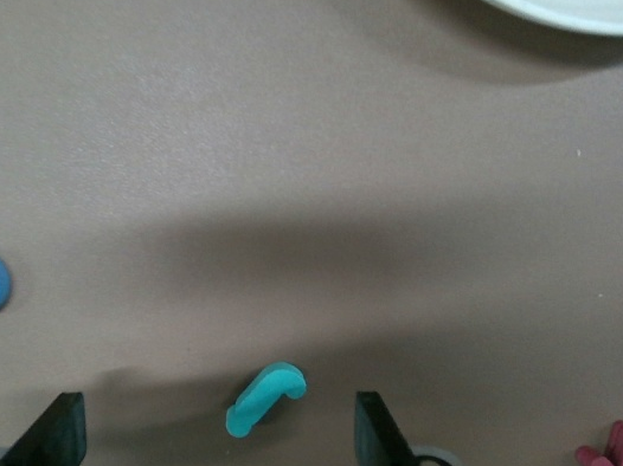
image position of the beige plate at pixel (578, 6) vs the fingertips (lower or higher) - higher
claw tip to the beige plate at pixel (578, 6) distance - 6.9 in
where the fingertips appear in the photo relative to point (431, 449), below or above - above
